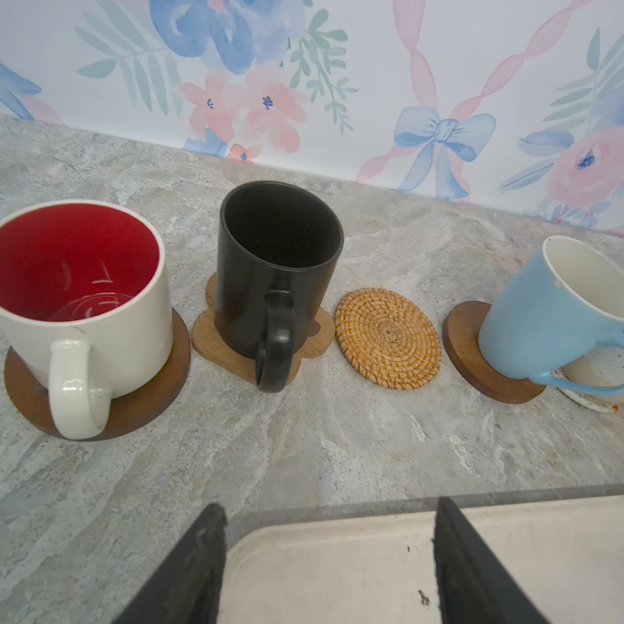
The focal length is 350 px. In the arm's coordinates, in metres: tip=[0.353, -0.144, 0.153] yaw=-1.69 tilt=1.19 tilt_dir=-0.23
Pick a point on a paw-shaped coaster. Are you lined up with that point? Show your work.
Paw-shaped coaster: pixel (206, 335)
Where the gripper would land if lowered vertically: (258, 585)
Offset right in the image ≈ -0.058 m
Offset up in the image ≈ 0.147 m
Image right, in the arm's axes = (cos(yaw), sin(yaw)) = (cos(-1.69), sin(-1.69)) = (-0.119, -0.993)
Image up, in the arm's axes = (-sin(yaw), cos(yaw)) = (0.993, -0.119)
Move = offset right × image right + offset up × image up = -0.058 × (-0.119, -0.993) + 0.147 × (0.993, -0.119) = (0.153, 0.040) m
New position = tip + move = (0.353, -0.144) + (0.153, 0.040) = (0.506, -0.104) m
Length of the move = √(0.153² + 0.040²) = 0.158 m
Lined up (within 0.02 m)? 0.158 ≥ 0.02, so no
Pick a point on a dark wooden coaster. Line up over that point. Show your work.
Dark wooden coaster: pixel (157, 389)
Where the gripper would land if lowered vertically: (258, 585)
Offset right in the image ≈ -0.079 m
Offset up in the image ≈ 0.098 m
Image right, in the arm's axes = (cos(yaw), sin(yaw)) = (cos(-1.69), sin(-1.69)) = (-0.119, -0.993)
Image up, in the arm's axes = (-sin(yaw), cos(yaw)) = (0.993, -0.119)
Move = offset right × image right + offset up × image up = -0.079 × (-0.119, -0.993) + 0.098 × (0.993, -0.119) = (0.107, 0.067) m
New position = tip + move = (0.353, -0.144) + (0.107, 0.067) = (0.460, -0.077) m
Length of the move = √(0.107² + 0.067²) = 0.126 m
Already lined up (within 0.02 m)? 0.126 ≥ 0.02, so no
